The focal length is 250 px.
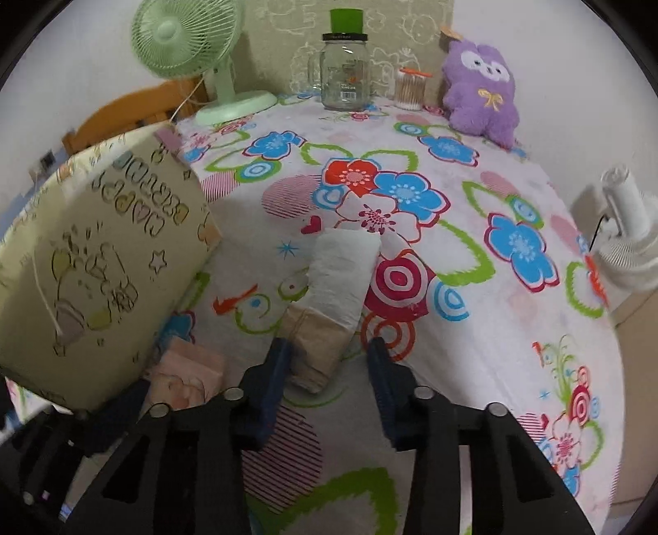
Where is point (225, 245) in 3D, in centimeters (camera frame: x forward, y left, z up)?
(17.5, 7.4, 2.7)

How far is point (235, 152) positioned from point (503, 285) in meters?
0.32

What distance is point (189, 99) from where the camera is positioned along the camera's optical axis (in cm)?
43.2

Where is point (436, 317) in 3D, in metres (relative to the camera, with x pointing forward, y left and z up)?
(0.135, -0.063, -0.020)

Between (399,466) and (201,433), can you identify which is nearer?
(201,433)

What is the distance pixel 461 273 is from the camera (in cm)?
15.3

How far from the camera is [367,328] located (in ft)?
0.44

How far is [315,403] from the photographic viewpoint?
112 millimetres

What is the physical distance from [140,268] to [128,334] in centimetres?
3.7

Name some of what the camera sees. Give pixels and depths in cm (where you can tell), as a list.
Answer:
- green lid (347, 21)
- purple plush toy (481, 91): 25.2 cm
- white fan (629, 239)
- green fan (185, 41)
- white-and-beige tissue pack (341, 272): 13.9 cm
- bag (95, 255)

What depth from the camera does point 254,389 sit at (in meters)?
0.08

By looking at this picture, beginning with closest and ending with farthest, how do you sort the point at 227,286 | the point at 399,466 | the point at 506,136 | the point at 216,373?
1. the point at 399,466
2. the point at 216,373
3. the point at 227,286
4. the point at 506,136

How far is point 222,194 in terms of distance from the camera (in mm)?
214

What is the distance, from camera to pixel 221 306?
5.72 inches

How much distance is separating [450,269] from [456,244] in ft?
0.09

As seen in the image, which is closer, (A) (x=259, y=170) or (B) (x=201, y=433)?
(B) (x=201, y=433)

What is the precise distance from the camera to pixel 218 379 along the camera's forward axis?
0.377 feet

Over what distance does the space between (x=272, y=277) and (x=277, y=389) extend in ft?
0.27
